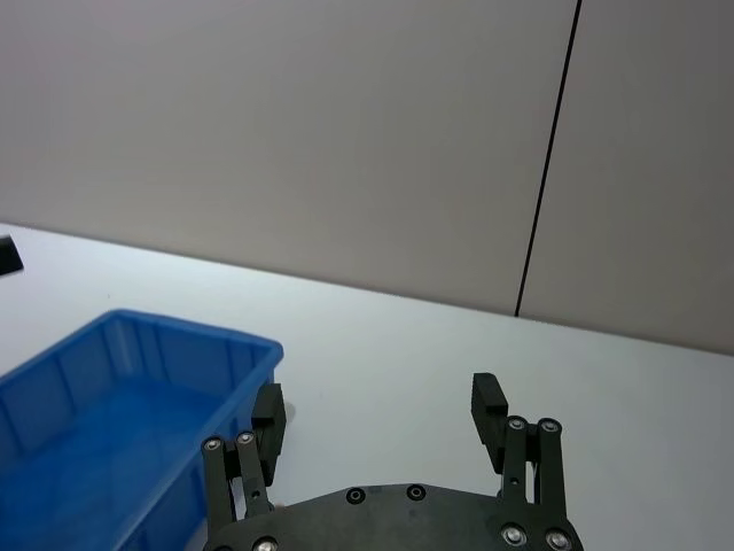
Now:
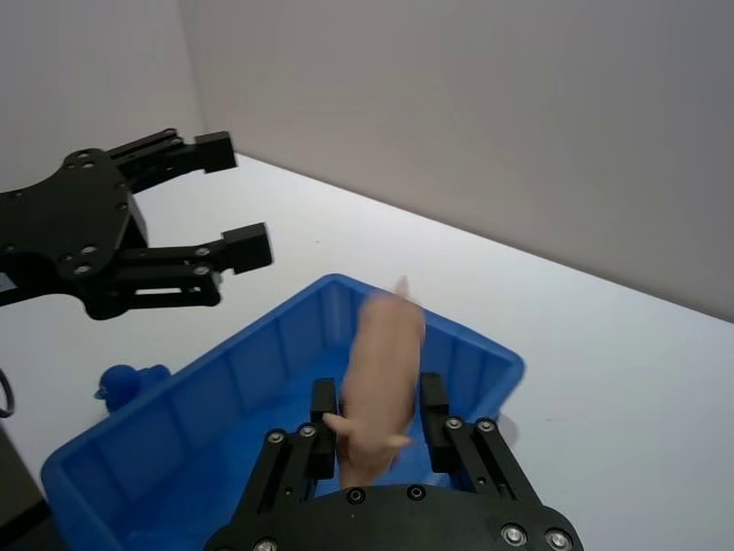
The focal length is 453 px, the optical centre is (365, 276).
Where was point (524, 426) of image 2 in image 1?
[301, 406]
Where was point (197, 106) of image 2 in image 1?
out of view
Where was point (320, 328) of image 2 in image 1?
[108, 363]
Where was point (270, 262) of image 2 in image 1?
[21, 268]
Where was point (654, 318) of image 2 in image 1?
[402, 310]
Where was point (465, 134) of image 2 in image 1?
[239, 186]
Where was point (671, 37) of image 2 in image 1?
[364, 105]
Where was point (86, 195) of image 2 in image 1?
out of view
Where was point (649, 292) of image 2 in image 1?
[400, 293]
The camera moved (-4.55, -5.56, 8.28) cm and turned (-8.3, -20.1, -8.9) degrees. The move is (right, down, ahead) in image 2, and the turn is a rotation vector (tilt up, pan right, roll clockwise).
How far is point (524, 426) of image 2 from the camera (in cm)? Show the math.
In image 1: (301, 406)
Lens distortion: small
With the camera's turn undone = (301, 406) rotated by (8.3, 20.1, 8.9) degrees = (447, 339)
Disparity in y = 339 - 426 = -87 px
Pixels from centre = 339 - 276 = 63 px
Depth = (focal length * move down - pixels from centre * move ahead) / disparity = (453 * (-5.56) - 63 * 8.28) / (-87) = (-2518.68 - 521.64) / (-87) = -3040.32 / (-87) = 34.9 cm
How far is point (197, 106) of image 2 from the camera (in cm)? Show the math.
In image 1: out of view, so can't triangulate
Depth by eye ≈ 85.7 cm
